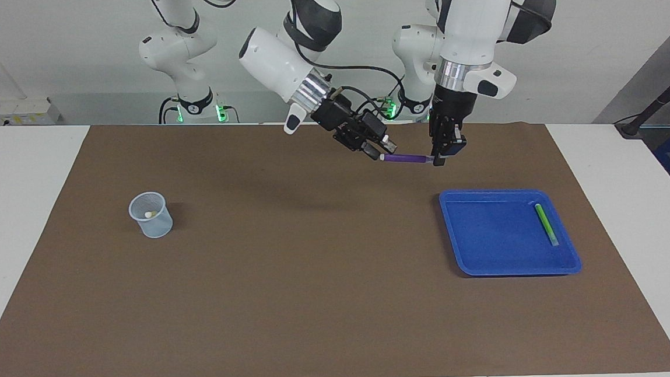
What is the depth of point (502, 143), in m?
1.208
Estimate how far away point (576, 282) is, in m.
0.925
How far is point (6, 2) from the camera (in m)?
1.465
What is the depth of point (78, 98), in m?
1.864
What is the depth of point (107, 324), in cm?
84.5
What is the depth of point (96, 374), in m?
0.784
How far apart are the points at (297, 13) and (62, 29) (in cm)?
144.7
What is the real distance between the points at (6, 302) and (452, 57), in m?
1.119
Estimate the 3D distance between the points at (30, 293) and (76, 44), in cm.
124.1
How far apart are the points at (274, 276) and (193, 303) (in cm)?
20.7
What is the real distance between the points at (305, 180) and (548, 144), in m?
0.838
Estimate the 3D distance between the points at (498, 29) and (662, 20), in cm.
185.0
